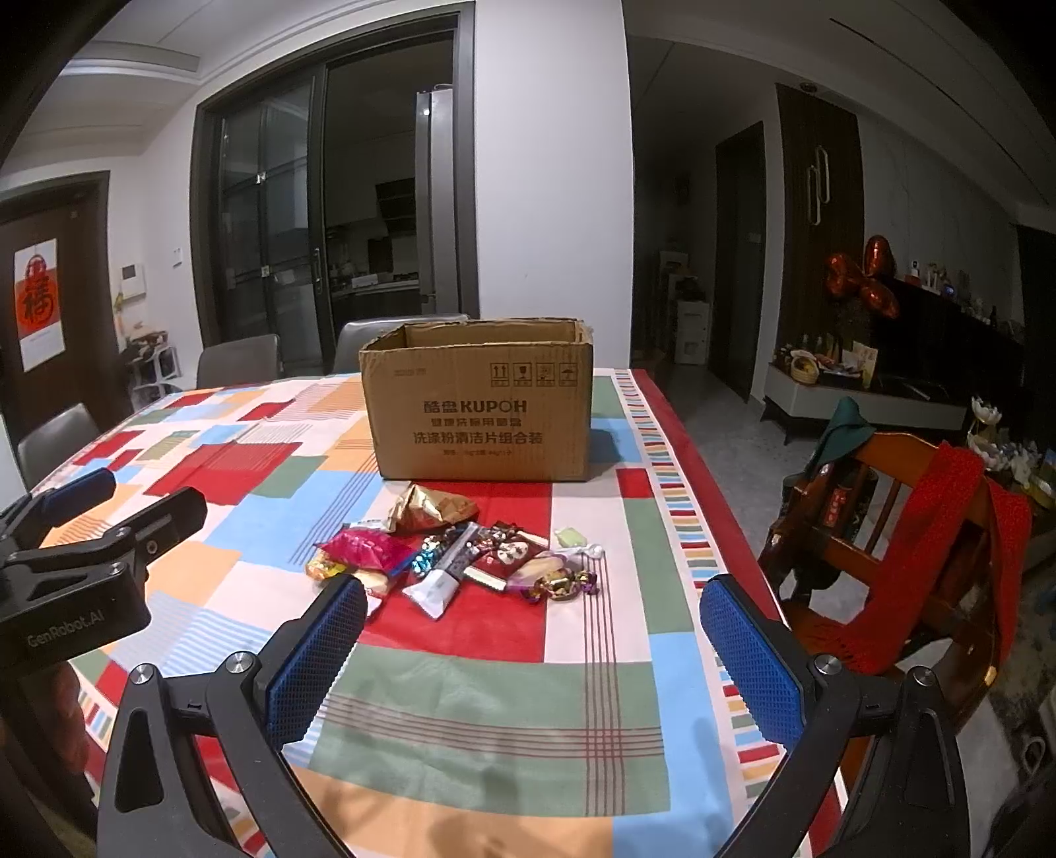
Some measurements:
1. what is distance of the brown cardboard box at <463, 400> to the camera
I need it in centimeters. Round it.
39
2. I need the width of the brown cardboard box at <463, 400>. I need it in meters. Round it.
0.23
